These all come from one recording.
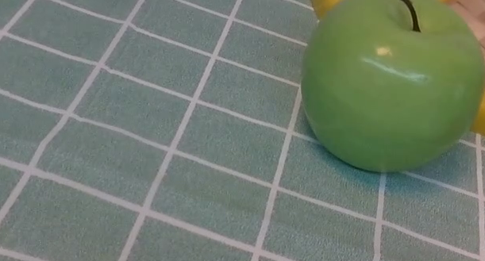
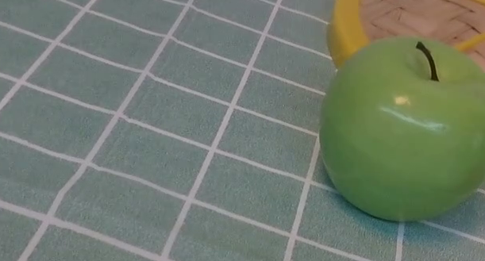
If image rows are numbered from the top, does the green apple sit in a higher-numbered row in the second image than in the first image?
yes

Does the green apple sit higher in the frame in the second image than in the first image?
no

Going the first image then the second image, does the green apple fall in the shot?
yes

